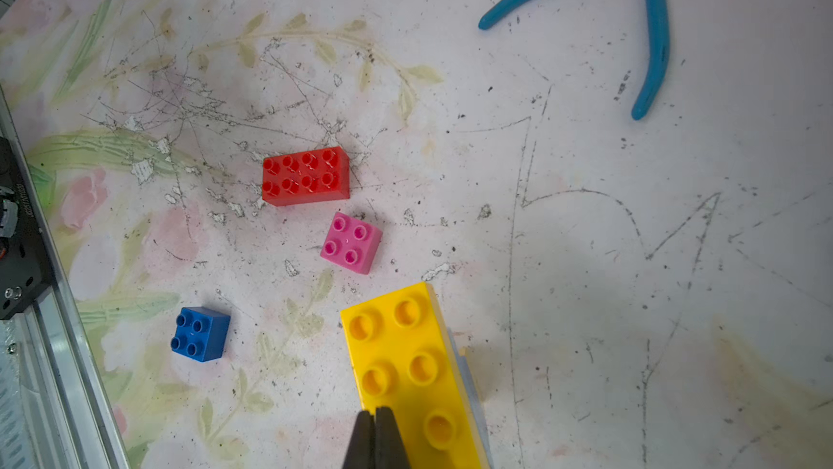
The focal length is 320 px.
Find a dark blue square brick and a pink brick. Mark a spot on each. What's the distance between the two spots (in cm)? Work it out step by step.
Dark blue square brick: pixel (203, 325), depth ≈ 23.7 cm
Pink brick: pixel (353, 239), depth ≈ 21.8 cm
Difference in the image plane ≈ 12.6 cm
Depth difference = 23.7 - 21.8 = 1.9 cm
Total distance = √(difference in the image plane² + depth difference²) = √(12.6² + 1.9²) = 12.7 cm
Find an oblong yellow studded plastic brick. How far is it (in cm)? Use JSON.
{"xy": [404, 363], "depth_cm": 10.2}
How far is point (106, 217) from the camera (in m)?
0.314
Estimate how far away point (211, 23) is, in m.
0.310
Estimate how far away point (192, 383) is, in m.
0.261
